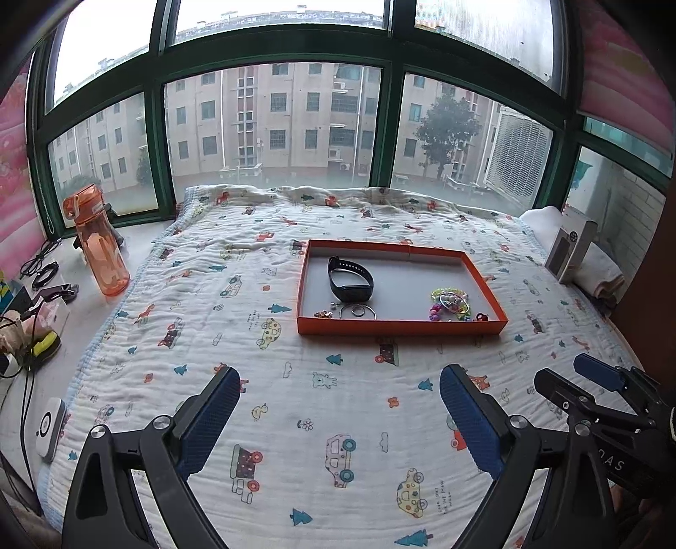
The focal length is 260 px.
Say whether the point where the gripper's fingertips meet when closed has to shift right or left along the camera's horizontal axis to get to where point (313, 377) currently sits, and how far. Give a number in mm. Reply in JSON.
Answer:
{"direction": "left", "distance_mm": 28}

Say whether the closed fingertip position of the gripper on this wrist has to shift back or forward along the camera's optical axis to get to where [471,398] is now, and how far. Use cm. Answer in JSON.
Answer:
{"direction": "back", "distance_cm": 4.8}

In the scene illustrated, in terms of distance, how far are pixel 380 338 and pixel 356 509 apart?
20.9cm

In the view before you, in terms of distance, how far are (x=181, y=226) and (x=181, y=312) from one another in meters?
0.280

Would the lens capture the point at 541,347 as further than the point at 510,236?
No

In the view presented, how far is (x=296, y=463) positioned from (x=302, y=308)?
0.678 ft

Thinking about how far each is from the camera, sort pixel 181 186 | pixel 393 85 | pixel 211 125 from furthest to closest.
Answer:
1. pixel 181 186
2. pixel 211 125
3. pixel 393 85

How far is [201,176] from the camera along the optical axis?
1.946 ft

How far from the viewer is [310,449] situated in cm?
21.2

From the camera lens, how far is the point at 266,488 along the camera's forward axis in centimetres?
17.7

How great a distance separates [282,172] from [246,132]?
150 mm

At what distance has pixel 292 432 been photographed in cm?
22.5

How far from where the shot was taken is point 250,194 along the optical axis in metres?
0.593

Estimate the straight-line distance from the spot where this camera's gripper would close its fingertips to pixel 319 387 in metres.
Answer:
0.154

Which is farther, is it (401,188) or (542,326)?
(401,188)

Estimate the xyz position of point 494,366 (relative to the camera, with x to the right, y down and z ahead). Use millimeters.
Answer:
(210, 98, 296)

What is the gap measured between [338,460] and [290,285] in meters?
0.265

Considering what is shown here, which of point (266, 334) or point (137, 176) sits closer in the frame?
point (266, 334)

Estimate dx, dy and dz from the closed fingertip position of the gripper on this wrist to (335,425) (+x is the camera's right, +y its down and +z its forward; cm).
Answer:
(-0.3, 9.6, 10.4)

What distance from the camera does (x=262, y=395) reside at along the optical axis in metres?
0.253

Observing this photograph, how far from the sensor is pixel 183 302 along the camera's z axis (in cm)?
34.9

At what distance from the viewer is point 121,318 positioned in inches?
12.25

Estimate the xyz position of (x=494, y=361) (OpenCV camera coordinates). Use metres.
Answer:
(0.213, 0.093, 0.301)

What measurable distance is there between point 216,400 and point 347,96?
67.0 centimetres

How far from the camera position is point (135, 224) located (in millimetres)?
600

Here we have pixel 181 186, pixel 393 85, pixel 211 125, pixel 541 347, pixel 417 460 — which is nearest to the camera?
pixel 417 460

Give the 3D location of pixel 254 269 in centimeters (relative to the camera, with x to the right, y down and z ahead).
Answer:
(-14.2, -4.1, 42.2)
